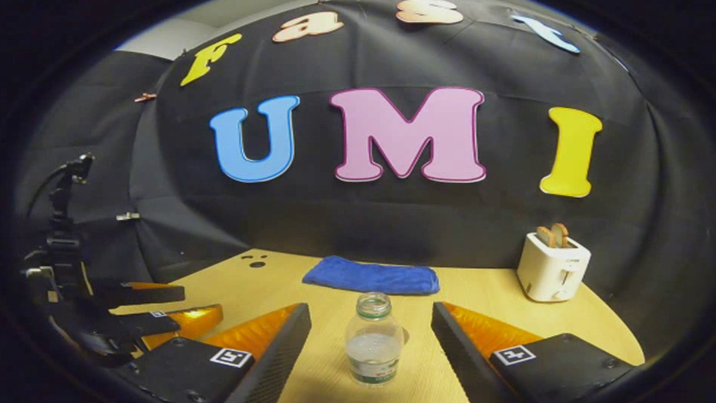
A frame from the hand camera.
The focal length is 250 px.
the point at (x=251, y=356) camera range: 6.8 cm
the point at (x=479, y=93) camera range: 52.3 cm
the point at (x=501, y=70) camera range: 48.9 cm
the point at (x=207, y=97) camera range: 71.0 cm
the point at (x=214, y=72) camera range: 69.0 cm
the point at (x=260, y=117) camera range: 69.3 cm
